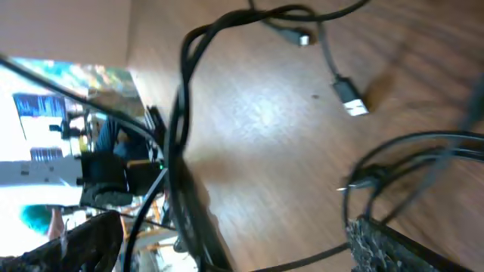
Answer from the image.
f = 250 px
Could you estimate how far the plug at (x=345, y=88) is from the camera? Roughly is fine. ~183 millimeters
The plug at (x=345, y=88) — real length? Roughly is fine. ~33 millimeters
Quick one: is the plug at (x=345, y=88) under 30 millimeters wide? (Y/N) Y
